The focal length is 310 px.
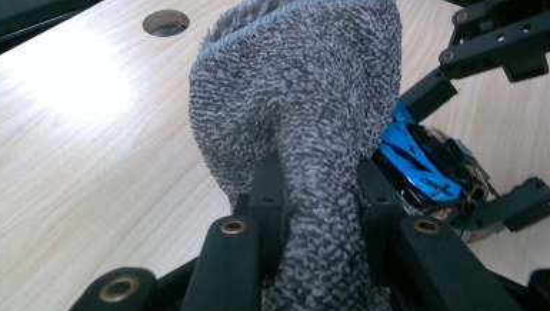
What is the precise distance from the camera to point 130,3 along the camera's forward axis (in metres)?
0.355

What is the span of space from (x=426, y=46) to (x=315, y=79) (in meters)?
0.316

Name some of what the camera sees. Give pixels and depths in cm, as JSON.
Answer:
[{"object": "grey sock", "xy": [300, 94], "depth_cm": 9.1}]

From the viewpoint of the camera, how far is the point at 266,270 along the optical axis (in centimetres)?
7.4

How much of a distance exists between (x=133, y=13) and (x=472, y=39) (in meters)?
0.331

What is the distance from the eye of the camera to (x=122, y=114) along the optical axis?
266mm

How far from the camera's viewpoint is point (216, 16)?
1.152 feet

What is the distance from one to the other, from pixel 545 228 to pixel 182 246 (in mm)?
268

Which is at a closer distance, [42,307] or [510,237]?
[42,307]

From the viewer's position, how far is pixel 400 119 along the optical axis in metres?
0.165

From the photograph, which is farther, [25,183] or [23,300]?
[25,183]

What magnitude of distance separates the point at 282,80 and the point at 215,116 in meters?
0.026

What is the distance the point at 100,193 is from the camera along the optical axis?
0.226m

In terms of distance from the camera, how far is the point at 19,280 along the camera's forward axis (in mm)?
192

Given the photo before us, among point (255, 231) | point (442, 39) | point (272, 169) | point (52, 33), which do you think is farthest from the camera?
point (442, 39)

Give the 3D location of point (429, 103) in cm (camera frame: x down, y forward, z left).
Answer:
(-3.0, 17.4, -8.8)

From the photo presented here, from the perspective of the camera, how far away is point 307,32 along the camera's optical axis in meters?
0.094

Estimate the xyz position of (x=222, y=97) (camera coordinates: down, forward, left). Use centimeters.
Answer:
(-1.9, 10.0, 1.7)
